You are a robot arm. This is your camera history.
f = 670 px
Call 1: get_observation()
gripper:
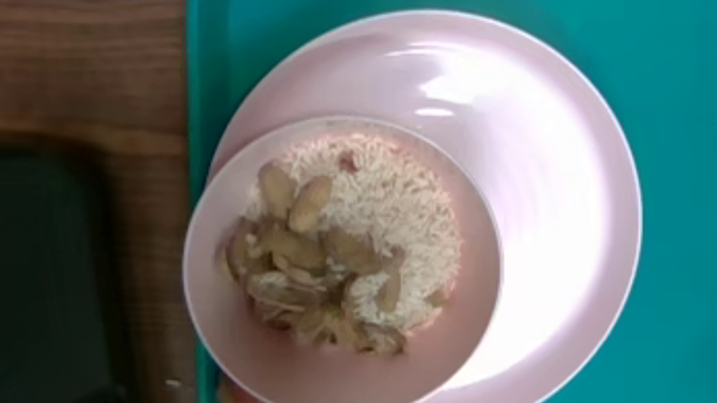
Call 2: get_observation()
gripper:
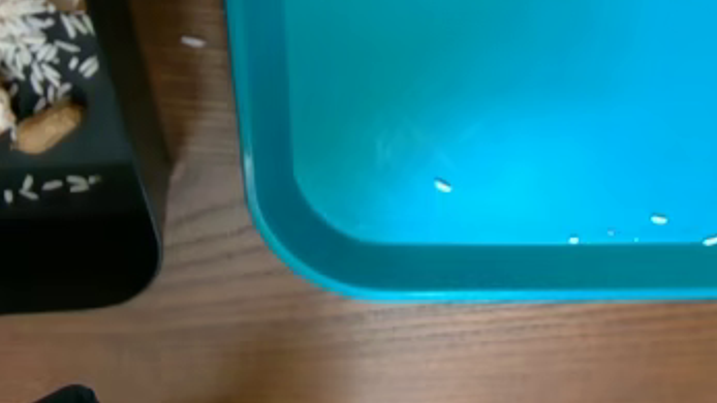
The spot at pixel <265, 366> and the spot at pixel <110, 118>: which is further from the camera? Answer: the spot at pixel <265, 366>
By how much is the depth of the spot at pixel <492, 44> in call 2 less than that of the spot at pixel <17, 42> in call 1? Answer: 8.4 centimetres
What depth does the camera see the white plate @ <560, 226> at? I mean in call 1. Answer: 29.8 centimetres
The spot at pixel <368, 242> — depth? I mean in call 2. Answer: 24.6 centimetres
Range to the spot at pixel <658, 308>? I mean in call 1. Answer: 31.1 centimetres
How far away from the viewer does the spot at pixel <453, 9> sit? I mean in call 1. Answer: 28.3 centimetres
